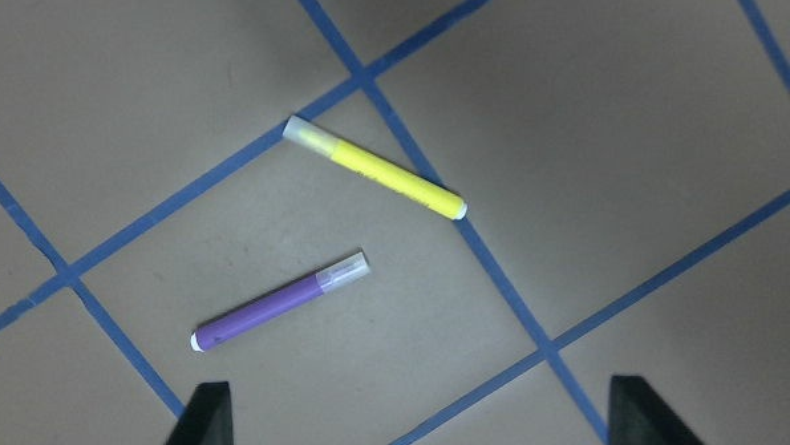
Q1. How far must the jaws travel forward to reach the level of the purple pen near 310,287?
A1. Around 10.0 inches to go.

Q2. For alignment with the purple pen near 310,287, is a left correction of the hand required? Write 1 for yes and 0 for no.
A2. 1

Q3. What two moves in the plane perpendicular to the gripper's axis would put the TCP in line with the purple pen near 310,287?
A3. Shift 2.1 inches to the left and 2.0 inches down.

